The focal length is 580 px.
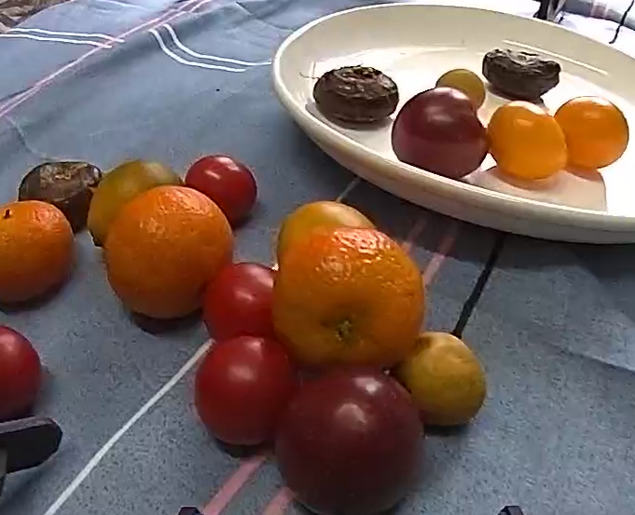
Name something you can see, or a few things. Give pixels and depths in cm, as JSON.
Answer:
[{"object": "dark red plum", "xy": [351, 442], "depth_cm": 12.7}]

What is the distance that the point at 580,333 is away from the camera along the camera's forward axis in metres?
0.18

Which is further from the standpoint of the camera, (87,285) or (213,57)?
(213,57)

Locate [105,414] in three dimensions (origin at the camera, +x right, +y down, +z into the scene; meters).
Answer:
(-0.067, 0.047, 0.166)

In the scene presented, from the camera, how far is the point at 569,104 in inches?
10.28

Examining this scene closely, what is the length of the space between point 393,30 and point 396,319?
27.7 cm

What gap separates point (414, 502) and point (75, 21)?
51.7cm

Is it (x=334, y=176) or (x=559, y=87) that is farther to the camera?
(x=559, y=87)

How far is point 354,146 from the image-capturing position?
0.22 metres

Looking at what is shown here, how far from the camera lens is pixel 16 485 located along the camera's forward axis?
145 mm

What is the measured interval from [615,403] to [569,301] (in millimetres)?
45

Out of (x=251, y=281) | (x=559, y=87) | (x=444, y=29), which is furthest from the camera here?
(x=444, y=29)

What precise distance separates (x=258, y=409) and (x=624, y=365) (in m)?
0.12

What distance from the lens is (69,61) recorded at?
408 millimetres

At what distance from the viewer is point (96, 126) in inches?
12.42

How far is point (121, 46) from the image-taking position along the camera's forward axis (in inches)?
14.59

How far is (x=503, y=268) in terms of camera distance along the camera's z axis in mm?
214

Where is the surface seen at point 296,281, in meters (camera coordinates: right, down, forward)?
(-0.006, 0.007, 0.156)
